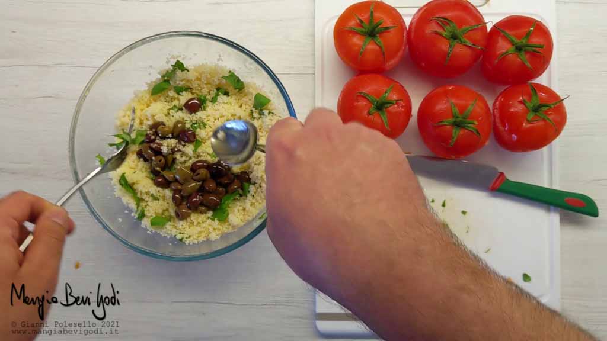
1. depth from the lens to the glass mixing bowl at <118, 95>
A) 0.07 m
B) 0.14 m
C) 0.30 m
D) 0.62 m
D
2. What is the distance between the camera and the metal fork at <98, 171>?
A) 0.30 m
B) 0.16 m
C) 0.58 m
C
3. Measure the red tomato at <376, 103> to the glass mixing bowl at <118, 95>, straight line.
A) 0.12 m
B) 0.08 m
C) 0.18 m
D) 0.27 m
D
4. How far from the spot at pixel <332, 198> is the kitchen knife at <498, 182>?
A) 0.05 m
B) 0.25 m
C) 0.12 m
B
